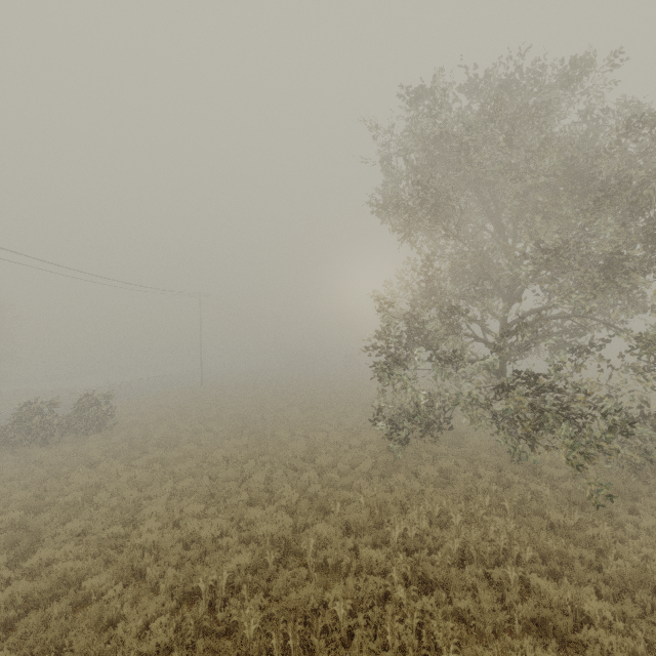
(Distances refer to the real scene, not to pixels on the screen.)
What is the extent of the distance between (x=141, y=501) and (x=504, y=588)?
11.2 meters

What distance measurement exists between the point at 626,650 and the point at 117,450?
1878 centimetres

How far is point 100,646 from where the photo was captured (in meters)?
5.70

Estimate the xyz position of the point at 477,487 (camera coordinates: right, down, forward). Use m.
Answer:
(4.56, 4.87, 10.02)

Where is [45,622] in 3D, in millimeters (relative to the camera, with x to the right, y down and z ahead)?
(-5636, 5882, 6547)

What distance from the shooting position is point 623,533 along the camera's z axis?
853 centimetres

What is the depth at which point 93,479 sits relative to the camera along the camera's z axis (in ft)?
41.3

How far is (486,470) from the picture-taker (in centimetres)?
1165

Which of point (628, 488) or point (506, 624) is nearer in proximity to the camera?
point (506, 624)

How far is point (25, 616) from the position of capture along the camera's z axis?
22.4ft

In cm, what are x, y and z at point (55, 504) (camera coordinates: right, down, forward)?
(-948, 616, 1143)

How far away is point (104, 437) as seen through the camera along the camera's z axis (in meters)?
19.4

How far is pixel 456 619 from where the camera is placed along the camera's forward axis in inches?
247

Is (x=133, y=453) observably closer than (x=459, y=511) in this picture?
No

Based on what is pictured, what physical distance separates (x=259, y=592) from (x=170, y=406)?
25328 mm

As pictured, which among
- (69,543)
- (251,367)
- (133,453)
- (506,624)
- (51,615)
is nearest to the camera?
(506,624)

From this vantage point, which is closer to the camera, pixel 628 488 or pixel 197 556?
pixel 197 556

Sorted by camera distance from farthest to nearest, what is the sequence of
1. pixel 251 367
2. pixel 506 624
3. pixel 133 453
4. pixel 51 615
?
pixel 251 367
pixel 133 453
pixel 51 615
pixel 506 624

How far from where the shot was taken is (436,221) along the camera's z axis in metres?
11.7

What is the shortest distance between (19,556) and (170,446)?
891 cm

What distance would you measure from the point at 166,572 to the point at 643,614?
32.3 ft
